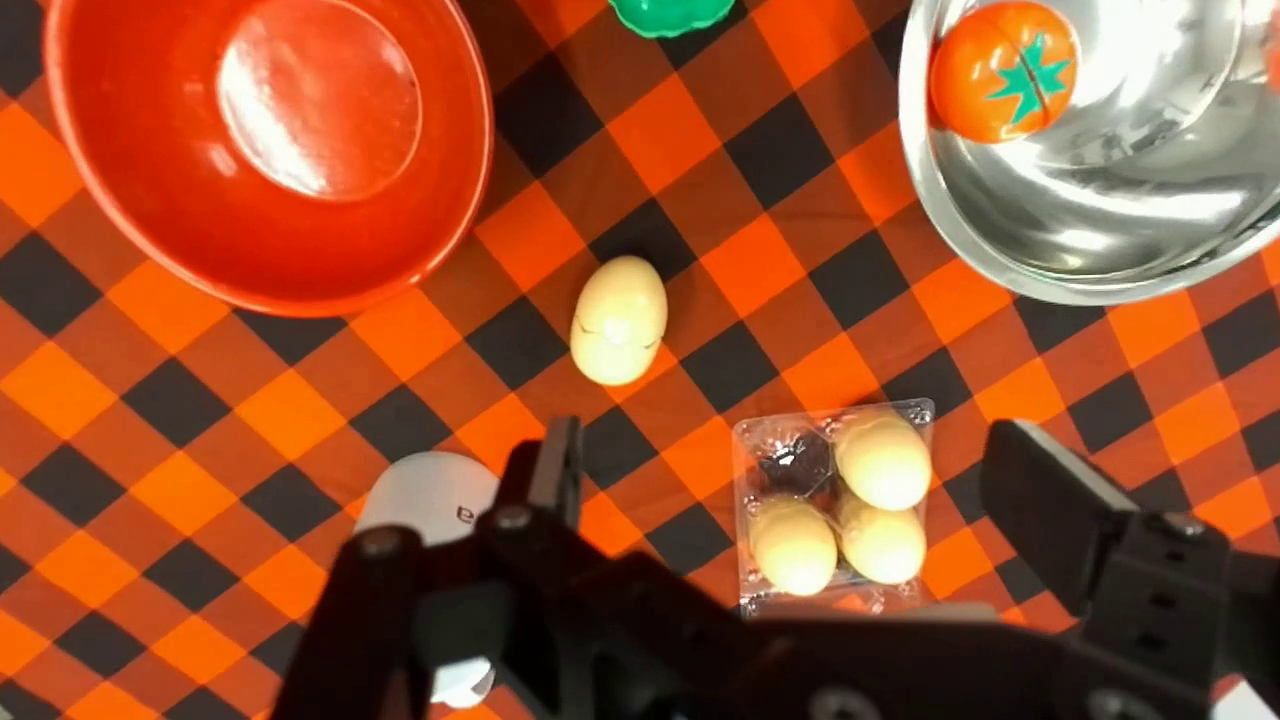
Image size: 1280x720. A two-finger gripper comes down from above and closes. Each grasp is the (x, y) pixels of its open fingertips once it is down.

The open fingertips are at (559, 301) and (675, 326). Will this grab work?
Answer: Yes

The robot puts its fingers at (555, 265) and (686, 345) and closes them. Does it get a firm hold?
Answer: Yes

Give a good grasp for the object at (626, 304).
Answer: [[555, 294], [678, 329]]

